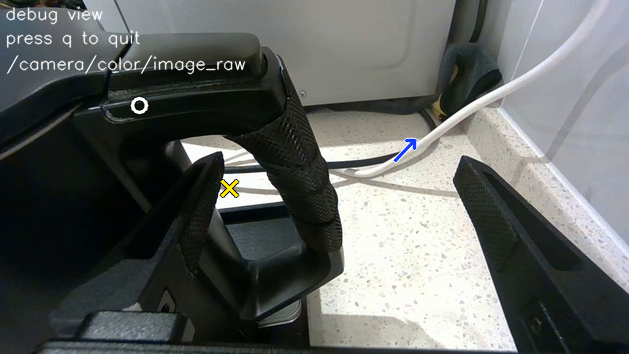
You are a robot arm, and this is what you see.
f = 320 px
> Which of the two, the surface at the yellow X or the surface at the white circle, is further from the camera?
the surface at the yellow X
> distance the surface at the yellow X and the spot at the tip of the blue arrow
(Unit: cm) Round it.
19 centimeters
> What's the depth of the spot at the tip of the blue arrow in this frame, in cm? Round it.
34 centimeters
